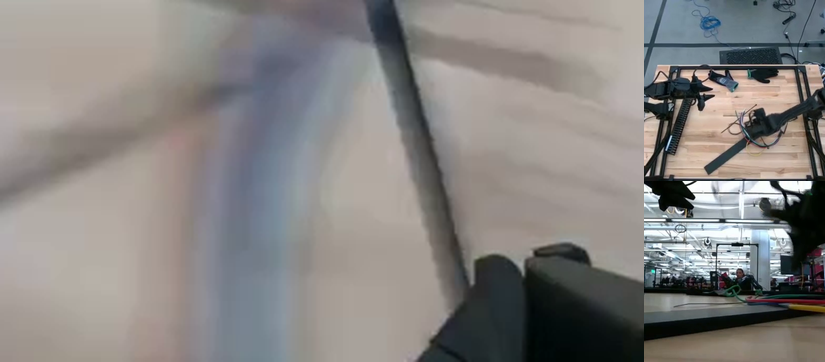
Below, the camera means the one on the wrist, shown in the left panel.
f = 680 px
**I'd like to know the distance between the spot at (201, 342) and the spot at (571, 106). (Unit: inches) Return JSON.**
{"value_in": 4.7}

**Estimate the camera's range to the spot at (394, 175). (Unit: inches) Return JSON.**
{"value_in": 7.2}

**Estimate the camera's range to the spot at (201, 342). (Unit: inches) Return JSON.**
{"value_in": 7.8}

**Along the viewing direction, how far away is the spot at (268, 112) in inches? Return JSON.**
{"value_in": 7.7}

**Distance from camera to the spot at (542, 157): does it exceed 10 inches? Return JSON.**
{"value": false}

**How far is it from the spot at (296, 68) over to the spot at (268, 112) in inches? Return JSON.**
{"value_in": 0.6}

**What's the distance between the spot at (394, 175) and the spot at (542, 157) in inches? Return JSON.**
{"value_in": 1.6}

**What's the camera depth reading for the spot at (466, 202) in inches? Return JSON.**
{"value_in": 6.9}

